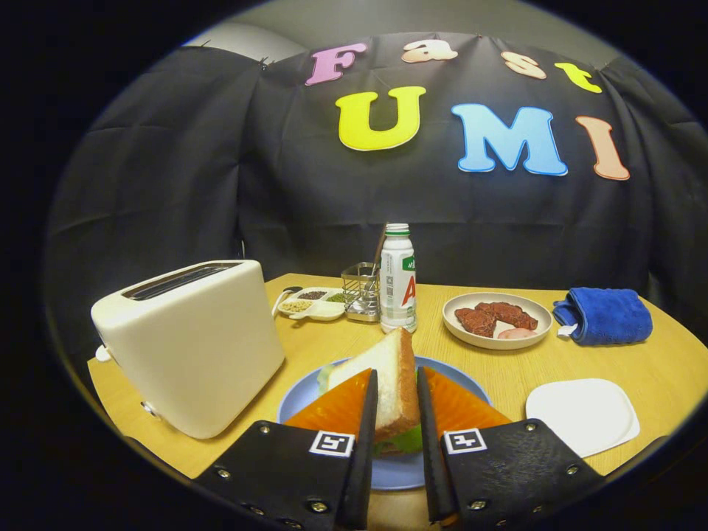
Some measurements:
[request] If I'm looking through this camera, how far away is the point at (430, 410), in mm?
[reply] Approximately 82 millimetres.
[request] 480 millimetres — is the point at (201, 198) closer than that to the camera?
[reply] no
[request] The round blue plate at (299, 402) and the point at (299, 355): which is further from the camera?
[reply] It's the point at (299, 355).
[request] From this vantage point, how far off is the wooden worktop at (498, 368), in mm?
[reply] Maybe 245 millimetres.
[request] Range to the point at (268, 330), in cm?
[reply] Roughly 27.9 centimetres.
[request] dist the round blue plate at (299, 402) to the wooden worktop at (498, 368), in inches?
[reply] My estimate is 10.0 inches.
